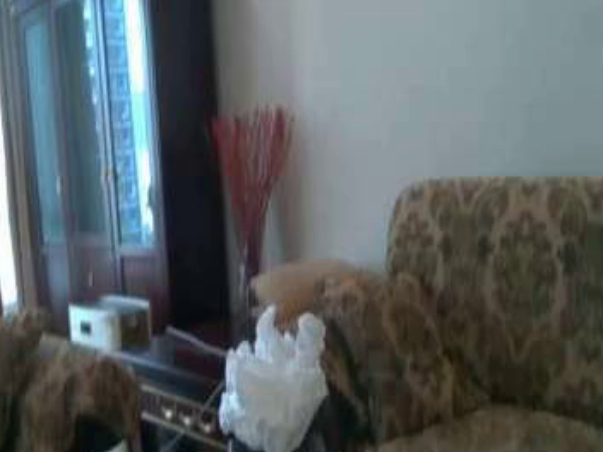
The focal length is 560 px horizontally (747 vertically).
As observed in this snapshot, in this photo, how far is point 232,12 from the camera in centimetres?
292.4

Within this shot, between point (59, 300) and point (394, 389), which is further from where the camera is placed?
point (59, 300)

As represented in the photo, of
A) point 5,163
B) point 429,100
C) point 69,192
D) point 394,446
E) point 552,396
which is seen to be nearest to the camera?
point 394,446

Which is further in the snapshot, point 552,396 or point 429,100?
point 429,100

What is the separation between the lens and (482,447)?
1423 millimetres

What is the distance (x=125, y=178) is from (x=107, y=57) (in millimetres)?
496

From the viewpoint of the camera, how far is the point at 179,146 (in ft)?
9.17

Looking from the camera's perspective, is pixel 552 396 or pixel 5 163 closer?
pixel 552 396

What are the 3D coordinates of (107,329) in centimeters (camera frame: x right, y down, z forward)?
(-89.1, 35.4, 244.6)

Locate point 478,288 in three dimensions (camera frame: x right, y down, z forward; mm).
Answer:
(545, 150, 1812)

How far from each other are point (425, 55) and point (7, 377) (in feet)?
5.64

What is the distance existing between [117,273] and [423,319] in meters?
1.91

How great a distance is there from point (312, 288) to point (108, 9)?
1.72 m

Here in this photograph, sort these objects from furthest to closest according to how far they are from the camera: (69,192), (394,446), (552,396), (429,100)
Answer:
1. (69,192)
2. (429,100)
3. (552,396)
4. (394,446)

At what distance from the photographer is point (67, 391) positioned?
4.532 feet

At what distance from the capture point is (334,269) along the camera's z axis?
87.09 inches

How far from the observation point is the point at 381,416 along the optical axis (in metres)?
1.51

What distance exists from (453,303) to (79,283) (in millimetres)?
2380

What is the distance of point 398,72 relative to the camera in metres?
2.33

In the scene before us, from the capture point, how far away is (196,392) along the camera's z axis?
1.95 m

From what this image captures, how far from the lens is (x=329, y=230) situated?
258.5cm

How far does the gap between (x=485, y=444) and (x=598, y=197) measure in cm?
63.0

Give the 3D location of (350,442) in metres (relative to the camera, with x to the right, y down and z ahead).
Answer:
(0.126, 0.438, 1.501)
